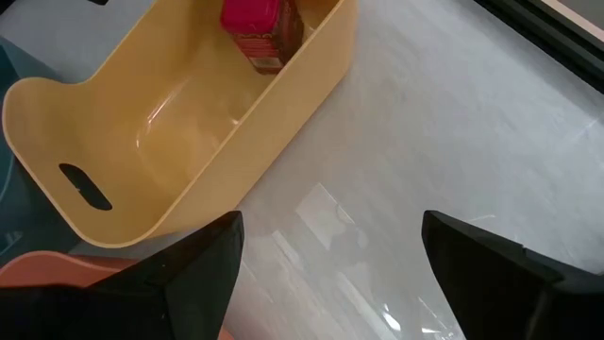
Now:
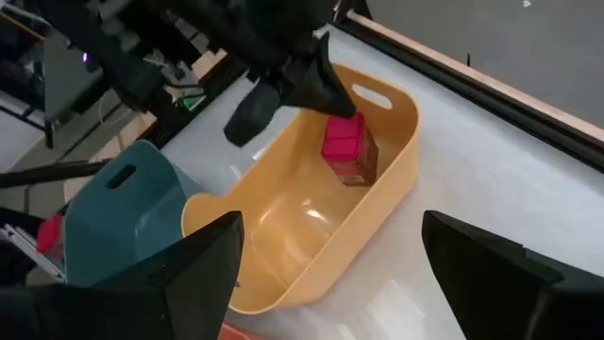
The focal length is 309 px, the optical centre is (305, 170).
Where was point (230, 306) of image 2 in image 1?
[85, 238]
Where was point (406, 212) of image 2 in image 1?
[335, 108]
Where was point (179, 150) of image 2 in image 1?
[26, 21]
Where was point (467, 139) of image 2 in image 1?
[416, 15]
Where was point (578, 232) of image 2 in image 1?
[522, 132]
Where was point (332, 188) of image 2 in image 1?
[244, 77]
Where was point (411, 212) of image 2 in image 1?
[340, 109]
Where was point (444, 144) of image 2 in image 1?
[387, 22]
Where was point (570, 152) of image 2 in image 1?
[531, 35]
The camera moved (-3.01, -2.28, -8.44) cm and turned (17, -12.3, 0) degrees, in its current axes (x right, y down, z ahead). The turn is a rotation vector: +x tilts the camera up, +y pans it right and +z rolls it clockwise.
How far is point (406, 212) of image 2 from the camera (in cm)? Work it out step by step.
Match in image 1: (335, 108)
Lens distortion: small
Without the rotation = (335, 108) rotated by (-17, 12.3, 0) degrees = (404, 200)
Parallax in y = 200 − 212 = -12 px
Pixels from centre = 200 − 170 = 30 px
Depth = (focal length × move down − pixels from centre × move ahead) / parallax = (309 × (-2.28) − 30 × (-8.44)) / (-12) = (-704.52 − (-253.2)) / (-12) = -451.32 / (-12) = 37.6 cm
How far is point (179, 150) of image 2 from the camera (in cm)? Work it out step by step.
Match in image 1: (26, 21)
Lens distortion: small
Without the rotation = (26, 21) rotated by (-17, 12.3, 0) degrees = (144, 135)
Parallax in x = 144 − 179 = -35 px
Pixels from centre = 144 − 305 = -161 px
Depth = (focal length × move right − pixels from centre × move ahead) / parallax = (309 × (-3.01) − (-161) × (-8.44)) / (-35) = (-930.09 − 1358.84) / (-35) = -2288.93 / (-35) = 65.4 cm
